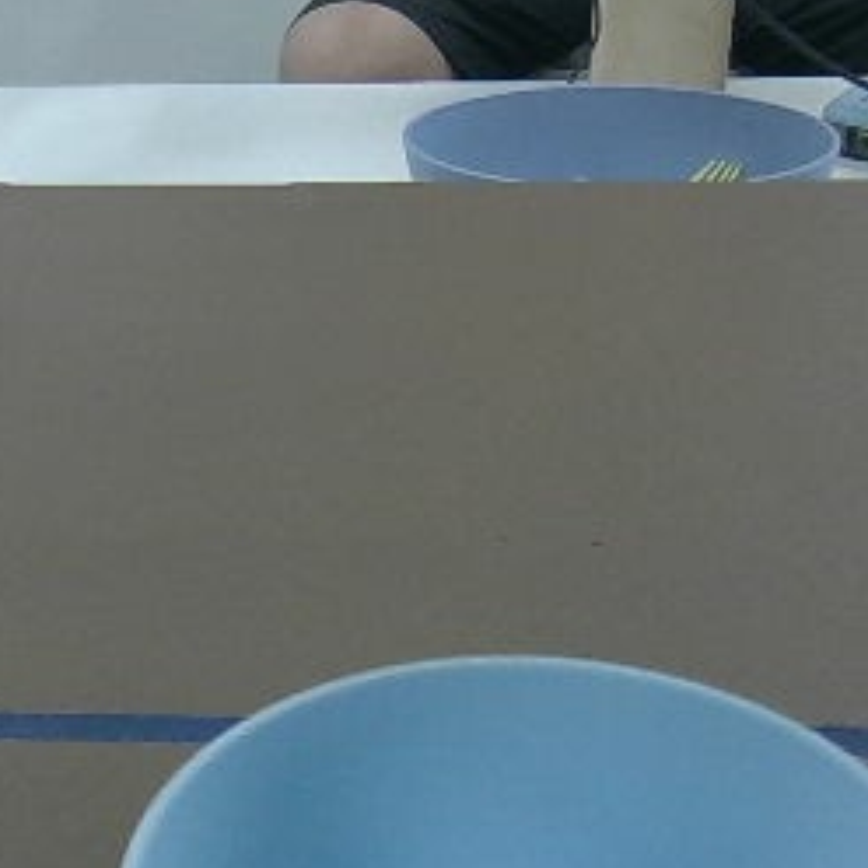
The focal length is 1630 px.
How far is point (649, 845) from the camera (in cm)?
18.5
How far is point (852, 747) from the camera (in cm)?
31.8
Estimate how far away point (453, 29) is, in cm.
135.0
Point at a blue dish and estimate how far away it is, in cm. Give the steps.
Location: (642, 134)
Endpoints: (404, 133), (834, 133)
Apparent size = 834 - 404 = 430 px
Physical size ≈ 19.9 cm
Depth = focal length · physical size / apparent size = 1630 · 19.9 / 430 = 75.4 cm
